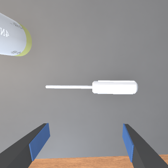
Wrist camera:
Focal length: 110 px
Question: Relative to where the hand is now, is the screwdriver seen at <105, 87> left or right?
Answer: Right

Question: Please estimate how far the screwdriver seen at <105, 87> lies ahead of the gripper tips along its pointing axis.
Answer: 0.067 meters

